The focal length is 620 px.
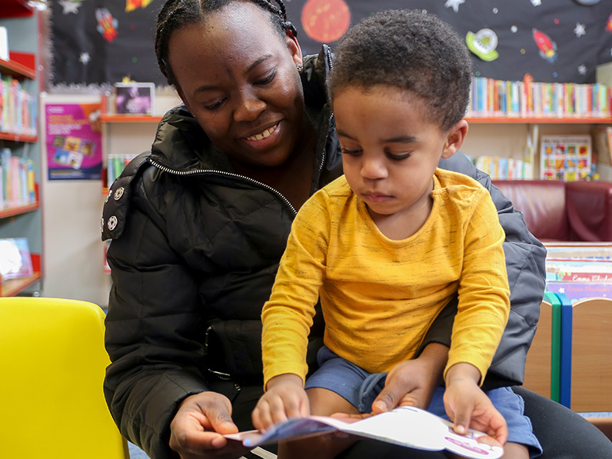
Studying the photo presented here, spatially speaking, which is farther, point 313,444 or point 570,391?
point 570,391

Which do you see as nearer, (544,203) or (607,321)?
(607,321)

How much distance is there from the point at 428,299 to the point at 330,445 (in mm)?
244

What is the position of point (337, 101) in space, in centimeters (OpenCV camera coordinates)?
(4, -18, 86)

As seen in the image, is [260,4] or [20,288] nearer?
[260,4]

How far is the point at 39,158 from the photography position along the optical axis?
4.52 m

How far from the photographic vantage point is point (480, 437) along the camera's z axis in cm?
72

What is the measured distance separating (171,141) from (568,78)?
3.97 meters

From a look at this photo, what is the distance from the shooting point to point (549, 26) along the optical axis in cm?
436

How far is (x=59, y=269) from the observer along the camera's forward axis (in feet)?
15.2

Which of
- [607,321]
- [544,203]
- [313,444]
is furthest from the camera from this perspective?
[544,203]

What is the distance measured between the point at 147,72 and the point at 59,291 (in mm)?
1708

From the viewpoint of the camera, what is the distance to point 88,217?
460cm

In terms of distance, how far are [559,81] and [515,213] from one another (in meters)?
3.71

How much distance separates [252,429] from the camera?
1025 millimetres

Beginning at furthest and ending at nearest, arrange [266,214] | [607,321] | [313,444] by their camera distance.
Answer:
[607,321] → [266,214] → [313,444]

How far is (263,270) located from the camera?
1.10 metres

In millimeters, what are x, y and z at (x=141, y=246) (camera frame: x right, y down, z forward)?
(-283, 29, 1096)

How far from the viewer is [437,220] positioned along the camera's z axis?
90 cm

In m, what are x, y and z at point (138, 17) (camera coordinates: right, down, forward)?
(-1.16, -1.46, 4.35)

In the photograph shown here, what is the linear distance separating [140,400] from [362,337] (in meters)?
0.37

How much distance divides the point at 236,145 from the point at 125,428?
1.67 ft

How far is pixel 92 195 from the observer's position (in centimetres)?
459
